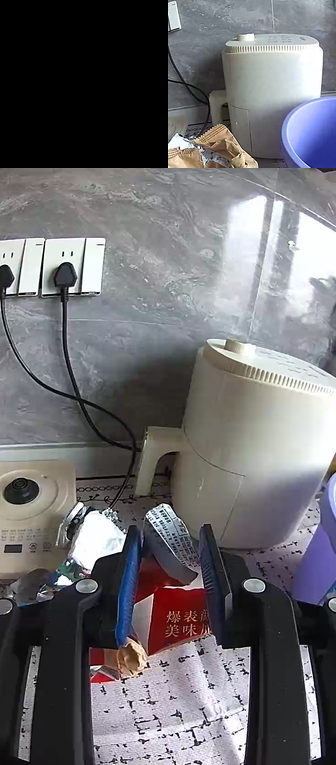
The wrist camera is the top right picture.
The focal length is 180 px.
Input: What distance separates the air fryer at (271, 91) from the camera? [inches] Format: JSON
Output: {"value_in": 12.6}
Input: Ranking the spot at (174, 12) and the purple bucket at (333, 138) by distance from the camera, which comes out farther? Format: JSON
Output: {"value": "spot at (174, 12)"}
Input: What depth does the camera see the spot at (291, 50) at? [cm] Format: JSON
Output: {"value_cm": 29.6}
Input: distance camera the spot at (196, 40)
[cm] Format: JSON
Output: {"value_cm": 49.7}
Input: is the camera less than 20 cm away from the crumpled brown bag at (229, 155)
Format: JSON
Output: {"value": true}
